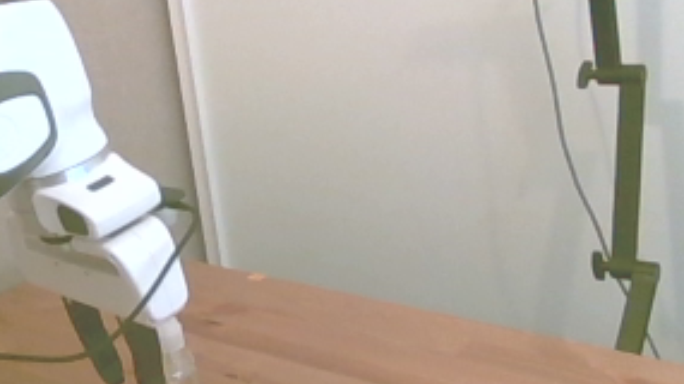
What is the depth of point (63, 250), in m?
0.764
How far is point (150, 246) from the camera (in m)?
0.691
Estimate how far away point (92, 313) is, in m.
0.812
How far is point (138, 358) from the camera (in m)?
0.755
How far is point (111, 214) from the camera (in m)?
0.678
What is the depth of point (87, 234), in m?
0.681
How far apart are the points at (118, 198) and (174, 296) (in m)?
0.084
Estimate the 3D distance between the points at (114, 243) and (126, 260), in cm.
1.5
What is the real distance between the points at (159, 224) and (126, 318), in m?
0.091
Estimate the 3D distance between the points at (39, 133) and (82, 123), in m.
0.060
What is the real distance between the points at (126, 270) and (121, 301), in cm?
4.8
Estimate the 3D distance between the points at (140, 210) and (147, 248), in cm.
2.8
